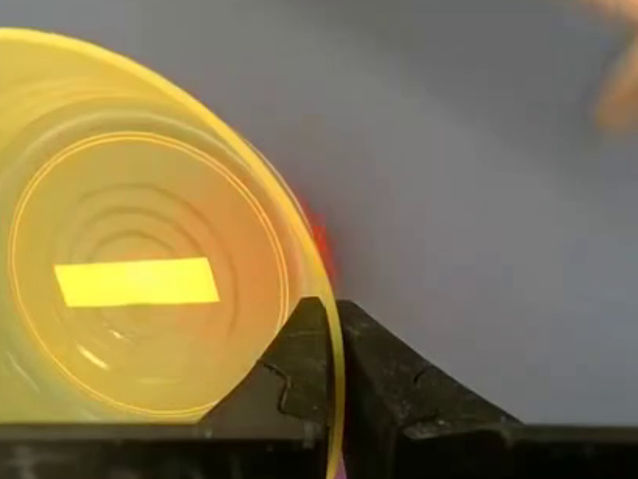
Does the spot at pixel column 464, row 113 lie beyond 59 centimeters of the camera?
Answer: No
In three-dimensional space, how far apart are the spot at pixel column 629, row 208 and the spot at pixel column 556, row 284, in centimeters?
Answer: 5.5 centimeters
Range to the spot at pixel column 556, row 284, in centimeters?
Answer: 29.7 centimeters
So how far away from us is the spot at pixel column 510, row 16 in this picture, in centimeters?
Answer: 28.9 centimeters
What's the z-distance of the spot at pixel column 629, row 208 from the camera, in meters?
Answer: 0.283 meters
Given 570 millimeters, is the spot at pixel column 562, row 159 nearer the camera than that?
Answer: Yes
